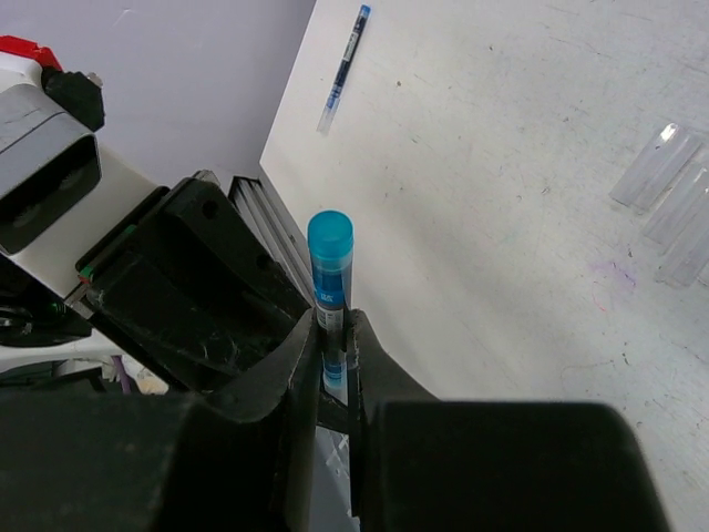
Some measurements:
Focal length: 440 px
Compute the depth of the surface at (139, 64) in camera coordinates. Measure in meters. 0.572
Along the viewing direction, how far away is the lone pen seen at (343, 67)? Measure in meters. 0.485
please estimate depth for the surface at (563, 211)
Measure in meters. 0.268
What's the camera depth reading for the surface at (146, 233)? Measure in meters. 0.167
